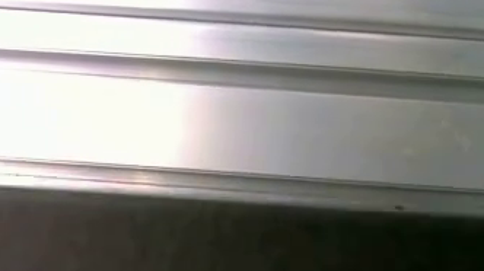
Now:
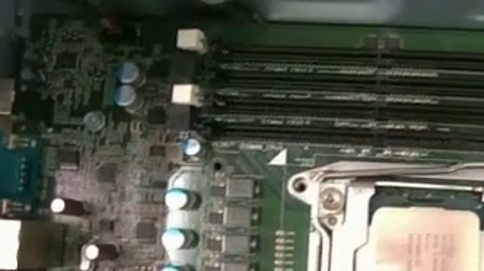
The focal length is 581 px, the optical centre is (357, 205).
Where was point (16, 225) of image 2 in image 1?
out of view
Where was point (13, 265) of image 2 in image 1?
out of view
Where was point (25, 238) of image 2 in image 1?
out of view
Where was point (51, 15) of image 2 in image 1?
out of view
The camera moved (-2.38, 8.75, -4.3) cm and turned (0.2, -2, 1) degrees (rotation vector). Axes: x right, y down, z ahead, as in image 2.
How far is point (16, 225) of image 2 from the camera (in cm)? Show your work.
In image 1: out of view, so can't triangulate
Depth ≈ 19.2 cm
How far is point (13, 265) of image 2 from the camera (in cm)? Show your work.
In image 1: out of view, so can't triangulate
Depth ≈ 19.1 cm
